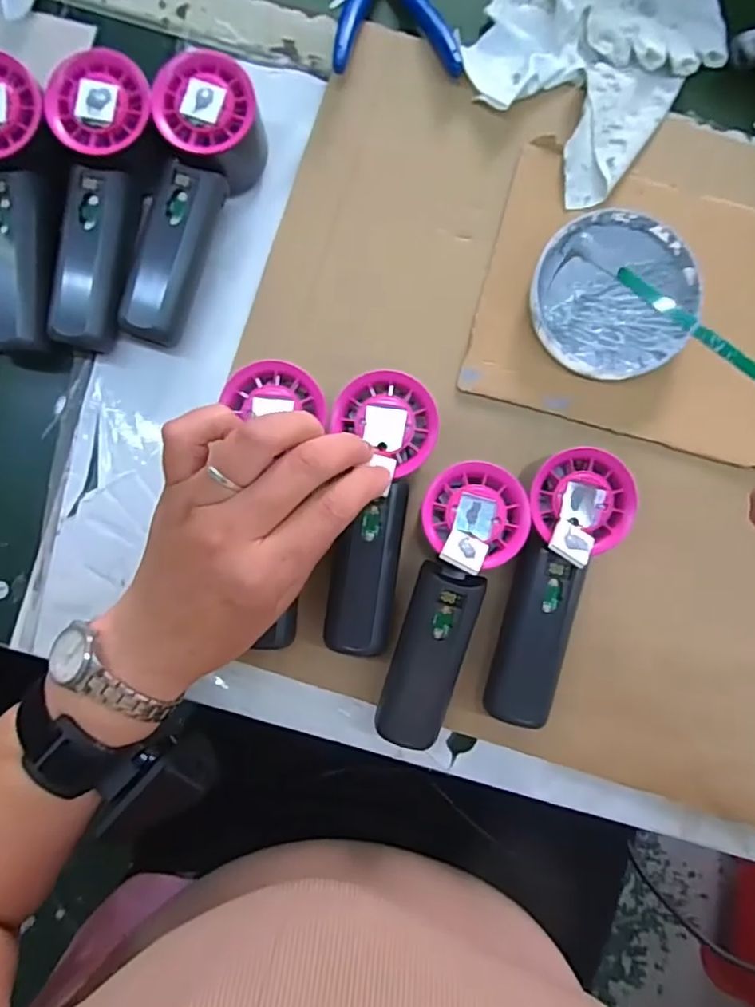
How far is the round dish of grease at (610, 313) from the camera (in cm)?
36.6
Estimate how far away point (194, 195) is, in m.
0.323
